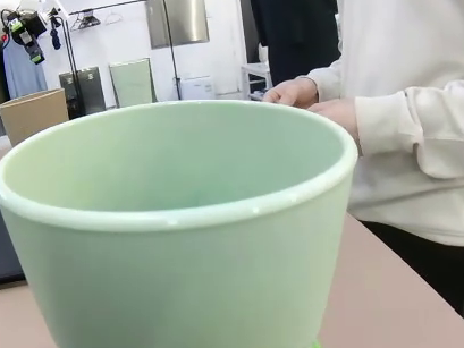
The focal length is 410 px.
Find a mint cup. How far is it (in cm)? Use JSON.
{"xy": [174, 226], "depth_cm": 5.7}
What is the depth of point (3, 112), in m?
0.446
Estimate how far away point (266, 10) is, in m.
2.069
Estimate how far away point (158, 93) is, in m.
4.067
